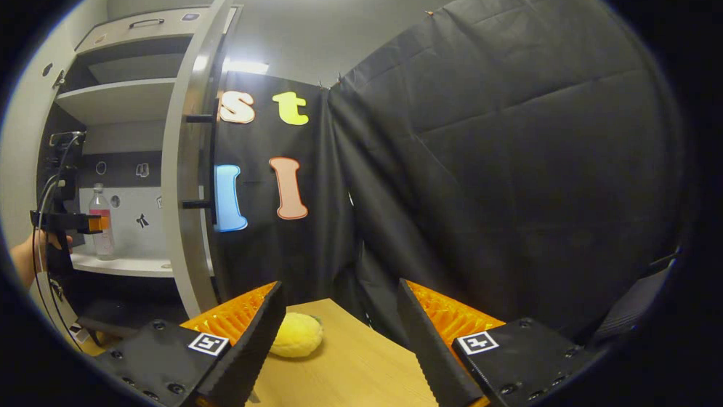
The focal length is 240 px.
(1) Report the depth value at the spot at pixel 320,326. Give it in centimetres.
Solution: 54 centimetres
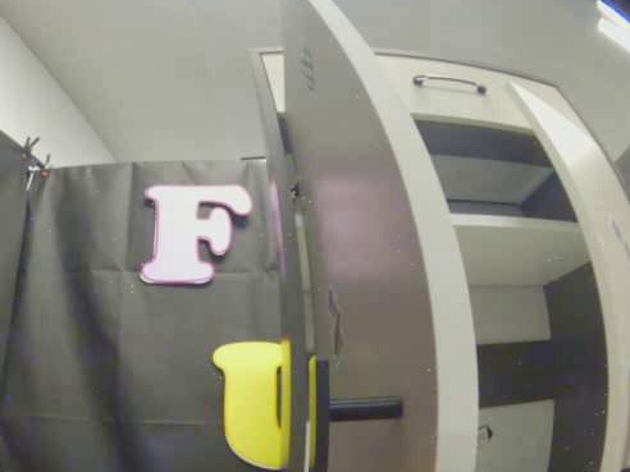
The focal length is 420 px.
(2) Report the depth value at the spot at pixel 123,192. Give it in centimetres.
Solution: 90 centimetres
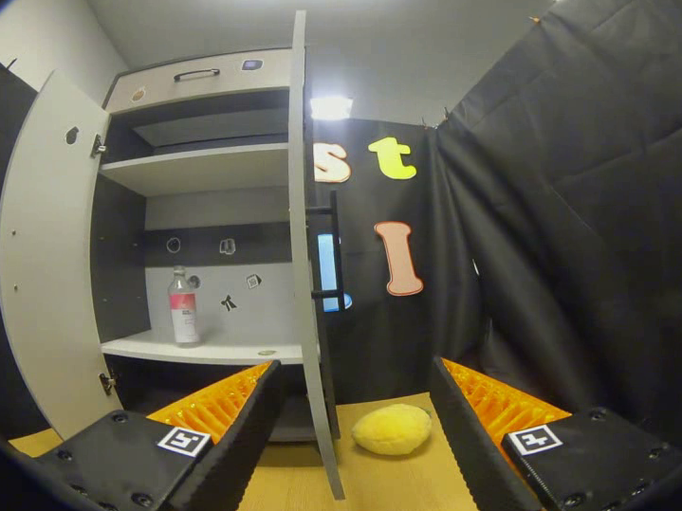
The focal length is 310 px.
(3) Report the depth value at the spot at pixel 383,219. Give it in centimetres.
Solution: 112 centimetres
